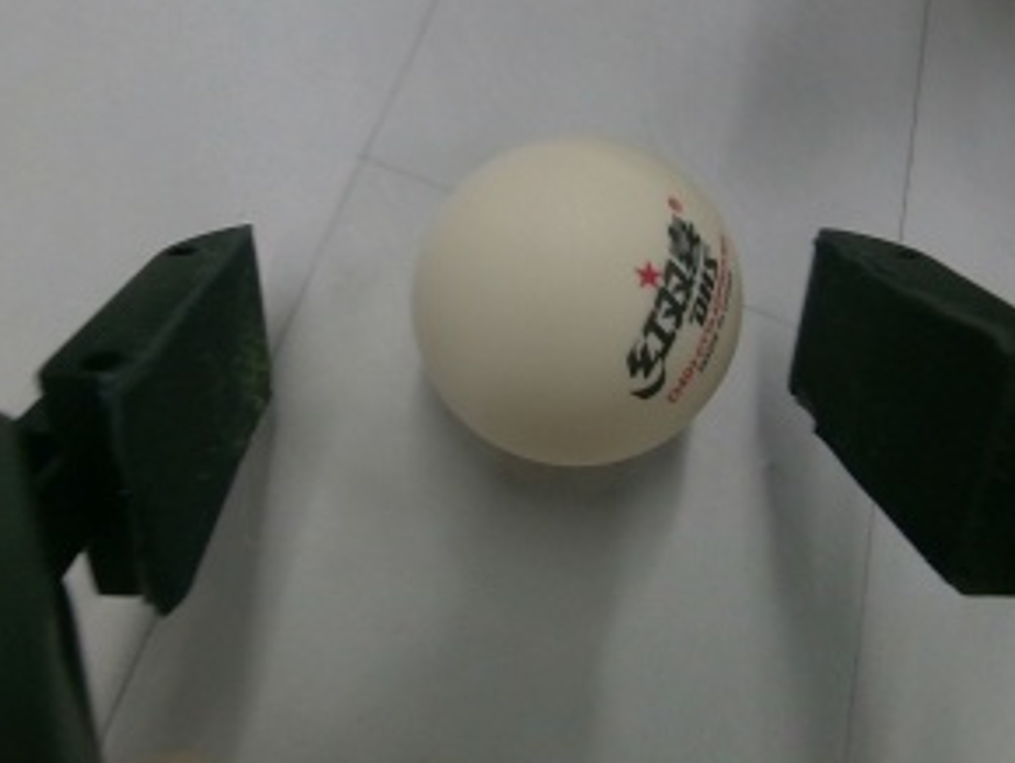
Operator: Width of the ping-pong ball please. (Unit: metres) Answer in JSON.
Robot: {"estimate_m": 0.036}
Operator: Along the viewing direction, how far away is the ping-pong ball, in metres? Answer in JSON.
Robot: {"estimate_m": 0.076}
